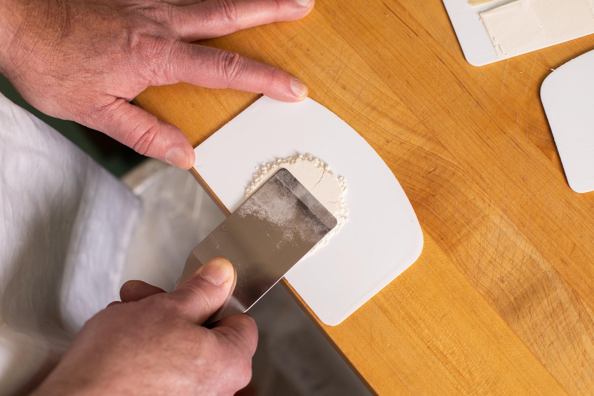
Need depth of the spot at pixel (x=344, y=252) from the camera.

I'd say 21.7 cm.

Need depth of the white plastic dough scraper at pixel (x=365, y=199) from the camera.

I'd say 22.1 cm.

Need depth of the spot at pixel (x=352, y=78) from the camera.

I'd say 23.4 cm.

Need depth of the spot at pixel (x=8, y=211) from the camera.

I'd say 21.4 cm.

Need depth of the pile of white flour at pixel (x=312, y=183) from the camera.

I'd say 22.2 cm.

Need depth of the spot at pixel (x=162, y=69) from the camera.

I'd say 22.5 cm.

